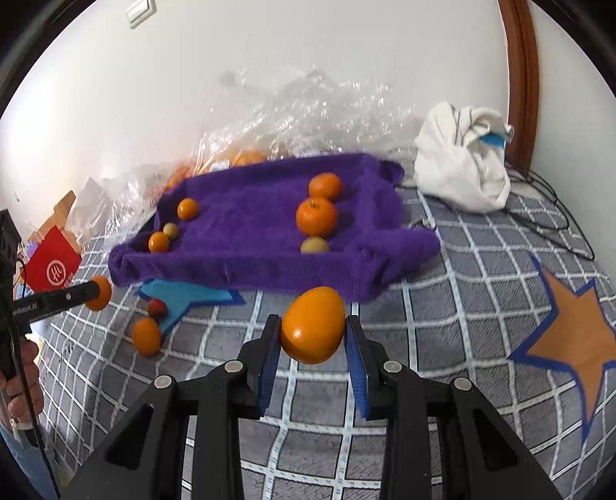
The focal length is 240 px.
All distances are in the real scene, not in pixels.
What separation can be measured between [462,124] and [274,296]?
306mm

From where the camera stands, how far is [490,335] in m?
0.134

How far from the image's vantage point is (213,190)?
370 mm

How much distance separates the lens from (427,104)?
0.359 meters

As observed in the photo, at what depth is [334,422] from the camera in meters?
0.127

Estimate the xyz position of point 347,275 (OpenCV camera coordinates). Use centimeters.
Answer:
(2.6, 1.1, 17.9)

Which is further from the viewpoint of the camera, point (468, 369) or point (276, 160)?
point (276, 160)

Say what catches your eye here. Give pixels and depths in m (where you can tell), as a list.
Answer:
- towel (262,231): 0.272 m
- small red fruit (157,308): 0.205 m
- white cloth bag (462,162): 0.204 m
- red box (52,265)

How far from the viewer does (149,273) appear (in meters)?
0.248

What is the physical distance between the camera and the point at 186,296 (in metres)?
0.227

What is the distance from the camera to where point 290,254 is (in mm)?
189

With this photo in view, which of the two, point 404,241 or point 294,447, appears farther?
point 404,241

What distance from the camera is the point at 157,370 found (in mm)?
168

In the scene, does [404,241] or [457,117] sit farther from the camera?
[457,117]

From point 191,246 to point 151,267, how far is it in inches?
2.42

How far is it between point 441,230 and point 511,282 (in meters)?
0.093

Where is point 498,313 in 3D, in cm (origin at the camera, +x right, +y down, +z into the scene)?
(14.9, 4.2, 14.4)

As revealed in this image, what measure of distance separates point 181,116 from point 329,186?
0.442 meters
